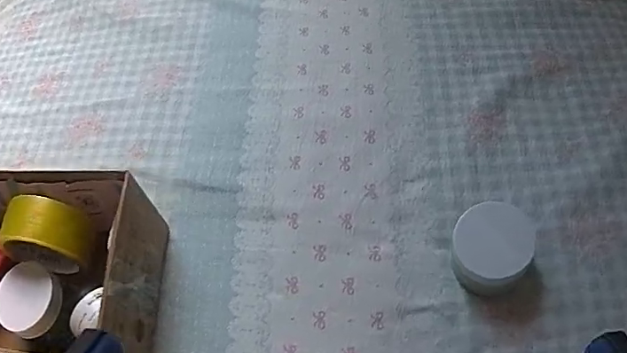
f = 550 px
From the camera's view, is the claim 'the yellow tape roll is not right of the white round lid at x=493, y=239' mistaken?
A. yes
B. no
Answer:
B.
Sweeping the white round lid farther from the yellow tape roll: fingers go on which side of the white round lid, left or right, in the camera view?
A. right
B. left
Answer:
B.
